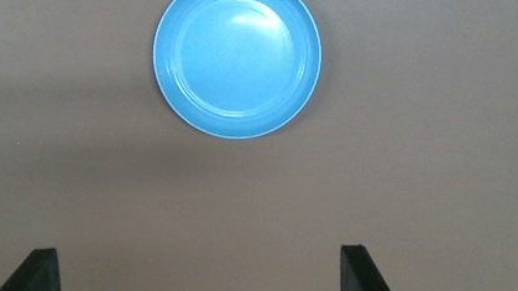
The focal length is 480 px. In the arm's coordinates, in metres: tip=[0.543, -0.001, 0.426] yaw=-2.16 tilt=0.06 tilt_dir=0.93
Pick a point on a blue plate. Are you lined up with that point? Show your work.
Blue plate: at (236, 46)
Going straight down, the gripper lands at: (242, 88)
Gap right in the picture ≈ -0.006 m
Gap up in the picture ≈ 0.051 m
Picture right, in the arm's axes = (cos(yaw), sin(yaw)) = (cos(-2.16), sin(-2.16)) = (-0.556, -0.831)
Picture up, in the arm's axes = (-sin(yaw), cos(yaw)) = (0.831, -0.556)
Move = gap right × picture right + gap up × picture up = -0.006 × (-0.556, -0.831) + 0.051 × (0.831, -0.556) = (0.046, -0.023) m
Goal = tip + move = (0.543, -0.001) + (0.046, -0.023) = (0.589, -0.024) m
Length of the move = √(0.046² + (-0.023)²) = 0.051 m
Lined up (within 0.02 m)? 0.051 ≥ 0.02, so no
